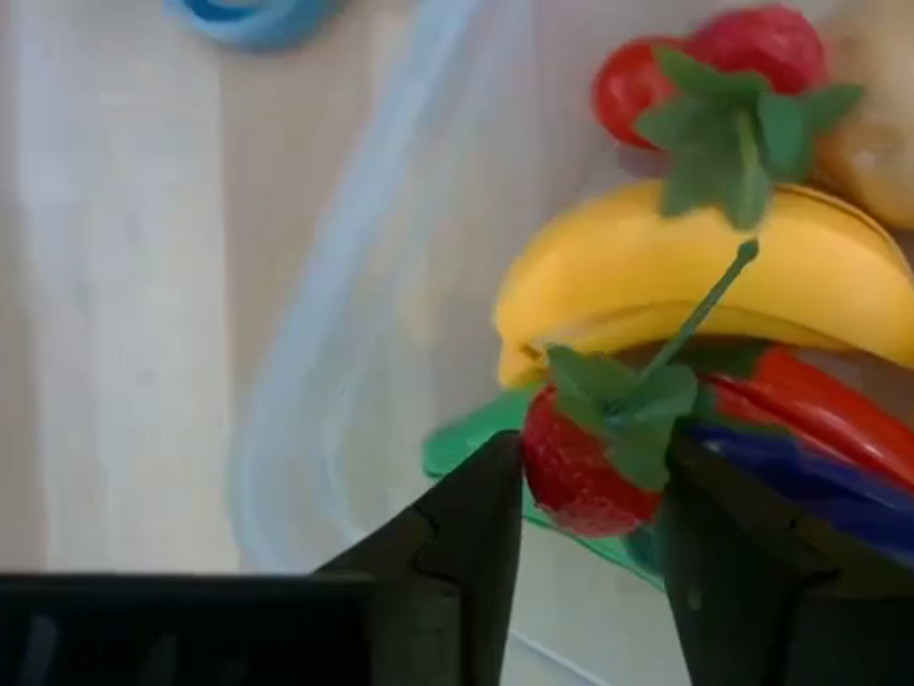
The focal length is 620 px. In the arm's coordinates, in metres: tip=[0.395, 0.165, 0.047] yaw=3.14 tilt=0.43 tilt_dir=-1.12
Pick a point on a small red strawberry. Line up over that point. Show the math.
Small red strawberry: at (585, 467)
Where the gripper would land: (589, 457)
Gap right in the picture ≈ 0.001 m
Gap up in the picture ≈ 0.001 m
Picture right, in the arm's axes = (cos(yaw), sin(yaw)) = (cos(3.14), sin(3.14)) = (-1.000, 0.002)
Picture up, in the arm's axes = (-sin(yaw), cos(yaw)) = (-0.002, -1.000)
Move = gap right × picture right + gap up × picture up = 0.001 × (-1.000, 0.002) + 0.001 × (-0.002, -1.000) = (-0.001, -0.001) m
New position = tip + move = (0.395, 0.165) + (-0.001, -0.001) = (0.394, 0.164) m
Distance to move = √((-0.001)² + (-0.001)²) = 0.001 m
Already lined up (within 0.02 m)? 0.001 < 0.02, so yes
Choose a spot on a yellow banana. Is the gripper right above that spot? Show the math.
Yellow banana: at (718, 269)
Where the gripper would land: (589, 457)
Gap right in the picture ≈ 0.023 m
Gap up in the picture ≈ 0.035 m
Picture right, in the arm's axes = (cos(yaw), sin(yaw)) = (cos(3.14), sin(3.14)) = (-1.000, 0.002)
Picture up, in the arm's axes = (-sin(yaw), cos(yaw)) = (-0.002, -1.000)
Move = gap right × picture right + gap up × picture up = 0.023 × (-1.000, 0.002) + 0.035 × (-0.002, -1.000) = (-0.023, -0.035) m
New position = tip + move = (0.395, 0.165) + (-0.023, -0.035) = (0.372, 0.130) m
Distance to move = √((-0.023)² + (-0.035)²) = 0.042 m
Lined up (within 0.02 m)? 0.042 ≥ 0.02, so no
